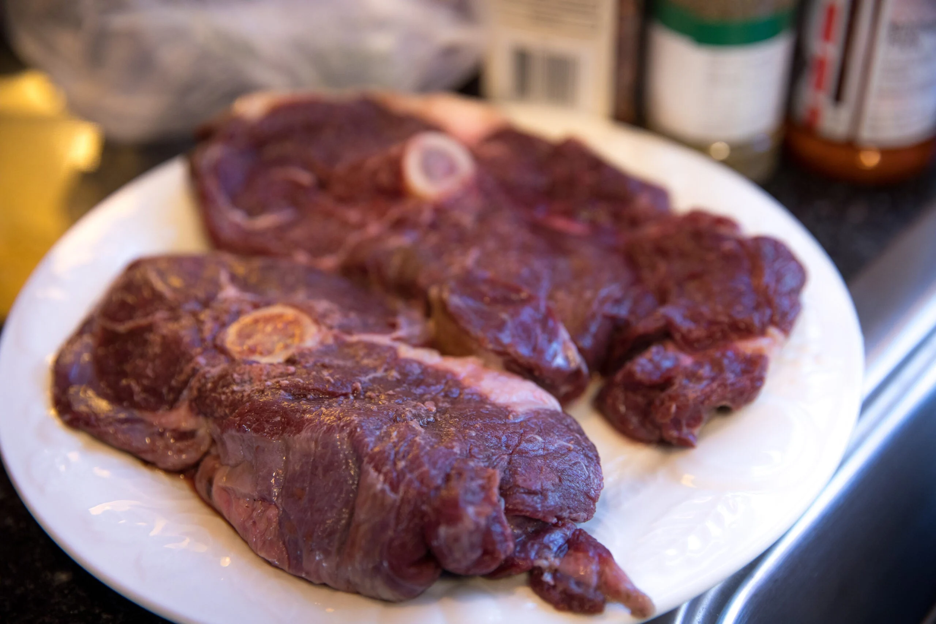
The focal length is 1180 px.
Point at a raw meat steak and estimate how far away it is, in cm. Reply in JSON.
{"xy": [510, 249], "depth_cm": 35.9}
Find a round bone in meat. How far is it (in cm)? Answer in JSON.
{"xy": [271, 334], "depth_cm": 32.8}
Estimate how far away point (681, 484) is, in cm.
30.9
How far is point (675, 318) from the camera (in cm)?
33.3
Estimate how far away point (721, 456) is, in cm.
31.2
